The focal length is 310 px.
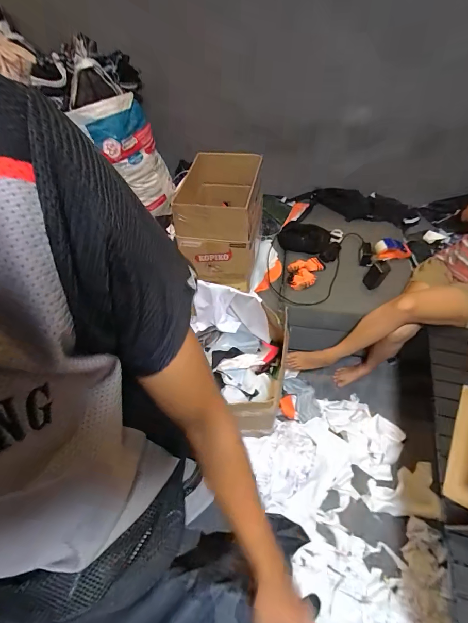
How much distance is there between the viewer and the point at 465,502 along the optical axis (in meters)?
0.78

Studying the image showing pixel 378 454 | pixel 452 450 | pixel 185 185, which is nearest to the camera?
pixel 452 450

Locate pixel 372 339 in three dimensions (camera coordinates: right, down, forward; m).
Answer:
(0.520, 0.105, 1.157)

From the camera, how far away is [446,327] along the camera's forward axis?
1107 millimetres

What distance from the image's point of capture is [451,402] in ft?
3.11

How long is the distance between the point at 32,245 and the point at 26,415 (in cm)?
9.8

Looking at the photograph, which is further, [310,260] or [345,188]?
[345,188]

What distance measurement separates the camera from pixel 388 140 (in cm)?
126.0

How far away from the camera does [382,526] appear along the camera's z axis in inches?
44.16

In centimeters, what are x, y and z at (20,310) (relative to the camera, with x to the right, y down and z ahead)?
(-9.6, -0.1, 13.8)

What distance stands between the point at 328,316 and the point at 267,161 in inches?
30.68

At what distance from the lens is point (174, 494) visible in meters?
0.37

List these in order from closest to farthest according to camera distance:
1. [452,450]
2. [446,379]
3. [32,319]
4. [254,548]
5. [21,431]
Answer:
1. [32,319]
2. [21,431]
3. [254,548]
4. [452,450]
5. [446,379]

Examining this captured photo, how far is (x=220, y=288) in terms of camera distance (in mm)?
1191

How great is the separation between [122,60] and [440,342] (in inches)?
60.10

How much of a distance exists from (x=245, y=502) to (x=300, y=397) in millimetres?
1056

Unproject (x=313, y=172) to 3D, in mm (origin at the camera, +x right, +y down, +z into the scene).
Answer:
(360, -628, 1383)

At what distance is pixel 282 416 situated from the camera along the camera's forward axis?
134.2 cm

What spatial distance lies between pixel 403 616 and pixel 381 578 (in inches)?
4.11

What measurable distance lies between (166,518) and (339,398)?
3.997ft

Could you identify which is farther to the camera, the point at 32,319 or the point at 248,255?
the point at 248,255

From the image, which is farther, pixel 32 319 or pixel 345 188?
pixel 345 188

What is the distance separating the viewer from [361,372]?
1410mm
